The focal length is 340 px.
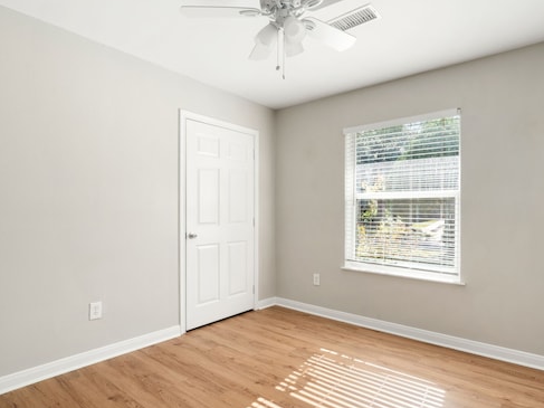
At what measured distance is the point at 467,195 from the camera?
279 cm

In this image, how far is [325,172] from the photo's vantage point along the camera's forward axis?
379cm

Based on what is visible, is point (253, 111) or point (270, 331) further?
point (253, 111)

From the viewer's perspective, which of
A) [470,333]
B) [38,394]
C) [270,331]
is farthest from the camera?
[270,331]

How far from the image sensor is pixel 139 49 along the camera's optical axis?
111 inches

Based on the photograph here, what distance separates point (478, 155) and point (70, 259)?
332 cm

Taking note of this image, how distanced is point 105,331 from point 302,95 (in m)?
2.98

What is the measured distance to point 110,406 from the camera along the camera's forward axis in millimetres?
2069

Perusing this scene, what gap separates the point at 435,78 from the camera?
3.00 m

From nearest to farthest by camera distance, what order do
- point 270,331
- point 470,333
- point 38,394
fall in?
point 38,394 < point 470,333 < point 270,331

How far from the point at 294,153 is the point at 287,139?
0.73 feet

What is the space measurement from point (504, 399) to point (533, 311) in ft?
2.61

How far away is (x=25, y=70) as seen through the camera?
2.37 m

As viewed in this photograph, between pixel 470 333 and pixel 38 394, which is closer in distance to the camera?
pixel 38 394

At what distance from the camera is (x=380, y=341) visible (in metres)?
3.01

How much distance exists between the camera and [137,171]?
2959mm

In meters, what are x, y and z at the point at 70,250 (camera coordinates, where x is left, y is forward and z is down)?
(1.49, 2.55, 0.35)

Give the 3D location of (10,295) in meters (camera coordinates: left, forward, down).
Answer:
(1.72, 2.28, 0.61)

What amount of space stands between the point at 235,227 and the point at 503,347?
271 cm

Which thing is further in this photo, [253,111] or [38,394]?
[253,111]

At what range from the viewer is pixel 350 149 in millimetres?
3613

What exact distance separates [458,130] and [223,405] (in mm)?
2808

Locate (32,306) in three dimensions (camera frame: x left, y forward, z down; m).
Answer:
(1.64, 2.36, 0.71)
